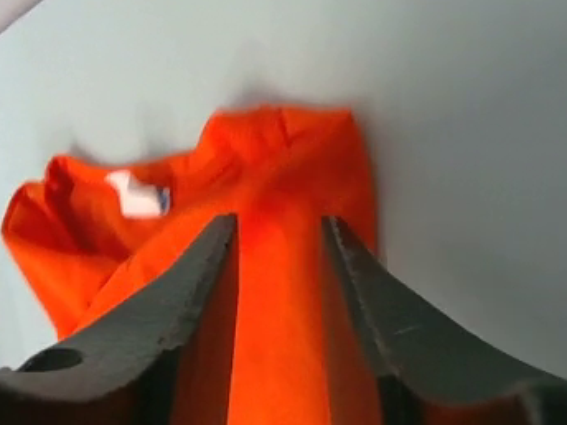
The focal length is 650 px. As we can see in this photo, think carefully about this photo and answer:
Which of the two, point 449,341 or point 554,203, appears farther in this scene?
point 554,203

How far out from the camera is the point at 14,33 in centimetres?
39.1

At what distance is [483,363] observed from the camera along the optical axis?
2.83 inches

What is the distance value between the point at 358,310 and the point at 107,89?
24.3 cm

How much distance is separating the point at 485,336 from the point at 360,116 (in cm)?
7.2

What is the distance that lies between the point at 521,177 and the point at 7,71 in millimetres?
359

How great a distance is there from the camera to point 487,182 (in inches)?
6.27

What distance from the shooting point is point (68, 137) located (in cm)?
34.4

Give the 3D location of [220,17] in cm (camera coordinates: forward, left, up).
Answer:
(23.4, 2.5, 7.2)

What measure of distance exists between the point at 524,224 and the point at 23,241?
0.25 meters

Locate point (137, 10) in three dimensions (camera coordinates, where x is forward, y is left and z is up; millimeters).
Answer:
(276, 65, 88)

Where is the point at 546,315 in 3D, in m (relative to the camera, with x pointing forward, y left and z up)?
(0.150, -0.061, -0.024)

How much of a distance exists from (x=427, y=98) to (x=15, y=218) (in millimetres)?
237

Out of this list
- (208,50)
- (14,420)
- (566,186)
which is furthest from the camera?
(208,50)

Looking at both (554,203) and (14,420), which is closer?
(14,420)

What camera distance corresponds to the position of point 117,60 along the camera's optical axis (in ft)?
0.96

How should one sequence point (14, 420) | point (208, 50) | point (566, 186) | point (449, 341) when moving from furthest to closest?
1. point (208, 50)
2. point (566, 186)
3. point (449, 341)
4. point (14, 420)

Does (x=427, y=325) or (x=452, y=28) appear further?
(x=452, y=28)

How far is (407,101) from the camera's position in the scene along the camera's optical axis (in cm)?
17.6

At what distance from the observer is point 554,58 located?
14.5cm

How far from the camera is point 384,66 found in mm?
181

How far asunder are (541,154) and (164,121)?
6.52 inches

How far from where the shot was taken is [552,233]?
147mm
